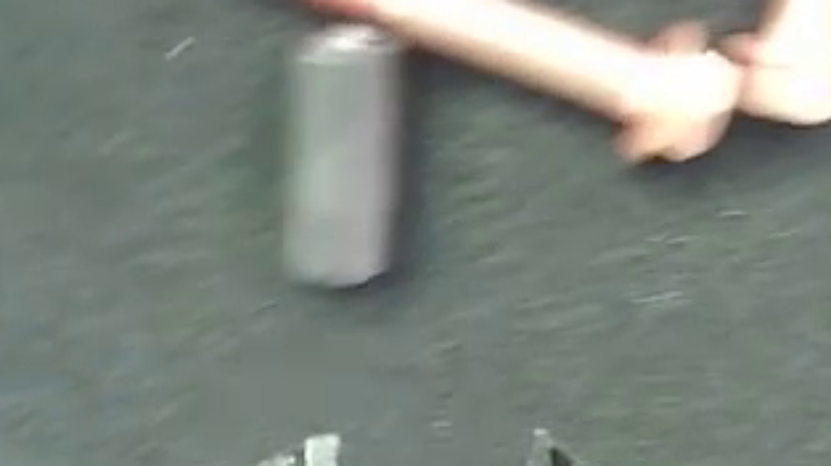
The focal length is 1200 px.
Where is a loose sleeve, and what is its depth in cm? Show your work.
Position in the image: (342, 154)
Opposite edges: (344, 25), (344, 289)
Span in the image = 289 - 25 = 264 px
True span ≈ 3.9 cm
Depth = focal length · true span / span in the image = 1200 · 3.9 / 264 = 17.7 cm
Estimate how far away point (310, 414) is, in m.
0.191
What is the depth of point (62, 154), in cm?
17.4
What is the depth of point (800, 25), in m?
0.153
